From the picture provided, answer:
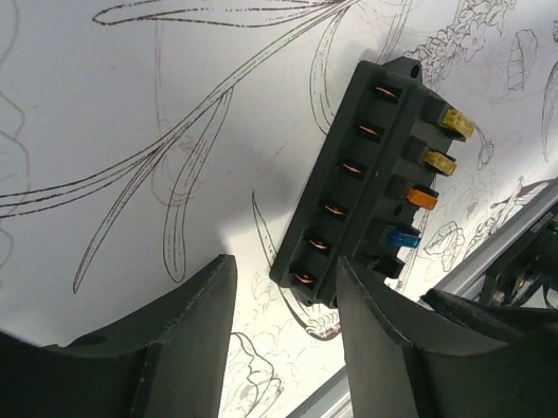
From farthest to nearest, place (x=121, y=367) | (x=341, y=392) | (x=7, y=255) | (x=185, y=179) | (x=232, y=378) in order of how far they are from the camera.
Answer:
(x=341, y=392)
(x=232, y=378)
(x=185, y=179)
(x=7, y=255)
(x=121, y=367)

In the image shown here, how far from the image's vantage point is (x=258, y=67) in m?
0.127

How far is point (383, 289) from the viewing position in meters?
0.105

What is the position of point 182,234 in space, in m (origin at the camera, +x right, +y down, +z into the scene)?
(-0.031, 0.008, 0.135)

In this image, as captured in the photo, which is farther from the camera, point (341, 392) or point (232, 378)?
point (341, 392)

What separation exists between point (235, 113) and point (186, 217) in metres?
0.036

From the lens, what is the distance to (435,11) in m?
0.172

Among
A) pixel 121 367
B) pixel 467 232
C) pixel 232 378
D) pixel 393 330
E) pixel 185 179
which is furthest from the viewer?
pixel 467 232

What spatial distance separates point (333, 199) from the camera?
162 millimetres

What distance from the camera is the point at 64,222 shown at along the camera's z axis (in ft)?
0.355

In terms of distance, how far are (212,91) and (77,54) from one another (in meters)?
0.037

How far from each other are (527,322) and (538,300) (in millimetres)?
373

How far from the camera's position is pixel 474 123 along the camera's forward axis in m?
0.239

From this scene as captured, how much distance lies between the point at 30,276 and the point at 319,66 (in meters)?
0.109

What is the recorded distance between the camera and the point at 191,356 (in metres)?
0.087

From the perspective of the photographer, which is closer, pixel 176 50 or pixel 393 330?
pixel 393 330

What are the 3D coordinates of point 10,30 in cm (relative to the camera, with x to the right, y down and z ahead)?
(-5.5, -3.6, 8.5)

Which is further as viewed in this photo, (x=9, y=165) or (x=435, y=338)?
(x=9, y=165)

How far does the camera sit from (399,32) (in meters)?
0.162

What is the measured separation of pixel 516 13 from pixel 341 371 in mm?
232

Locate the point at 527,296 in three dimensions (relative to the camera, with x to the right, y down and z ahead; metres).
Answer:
(0.276, 0.097, 0.449)

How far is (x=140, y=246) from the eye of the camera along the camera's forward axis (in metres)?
0.126
